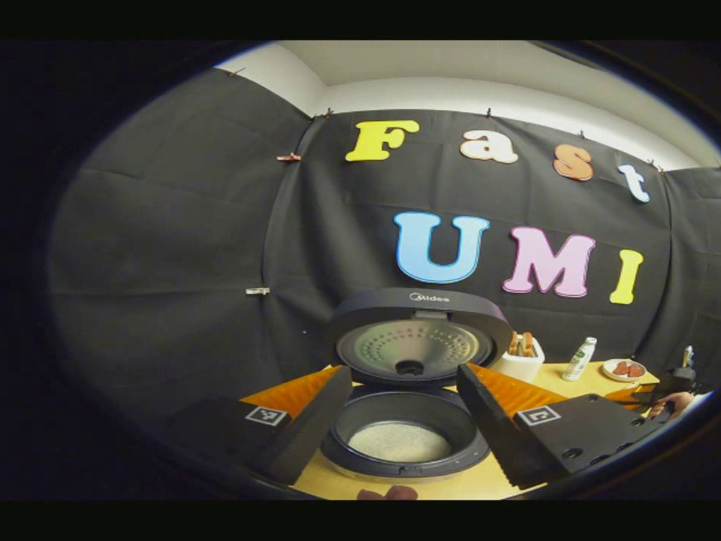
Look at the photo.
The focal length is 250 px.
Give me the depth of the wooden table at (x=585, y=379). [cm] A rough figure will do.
44 centimeters
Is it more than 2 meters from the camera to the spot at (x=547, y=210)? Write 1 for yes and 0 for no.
0
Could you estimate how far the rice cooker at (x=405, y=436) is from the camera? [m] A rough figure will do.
0.32 meters
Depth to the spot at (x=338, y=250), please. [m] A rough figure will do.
0.92 meters
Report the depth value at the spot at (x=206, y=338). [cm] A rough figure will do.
81 centimeters
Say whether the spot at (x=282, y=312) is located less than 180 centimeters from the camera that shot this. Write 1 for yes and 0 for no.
1
